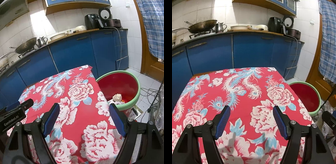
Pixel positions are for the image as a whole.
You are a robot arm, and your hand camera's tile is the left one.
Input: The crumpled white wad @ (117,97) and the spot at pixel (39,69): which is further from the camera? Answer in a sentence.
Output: Ranking the crumpled white wad @ (117,97) and the spot at pixel (39,69) by depth, the farther comes out as the spot at pixel (39,69).
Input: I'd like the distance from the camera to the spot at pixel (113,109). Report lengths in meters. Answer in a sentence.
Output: The distance between the lens and the spot at pixel (113,109) is 0.095 m.
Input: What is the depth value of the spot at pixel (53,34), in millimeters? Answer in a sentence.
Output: In camera coordinates, the spot at pixel (53,34) has a depth of 986 mm.
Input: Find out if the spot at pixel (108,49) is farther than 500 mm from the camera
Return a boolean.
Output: True
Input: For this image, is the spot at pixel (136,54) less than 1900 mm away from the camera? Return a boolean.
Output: True
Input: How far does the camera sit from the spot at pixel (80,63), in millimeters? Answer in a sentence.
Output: The estimated depth of the spot at pixel (80,63) from the camera is 859 mm.
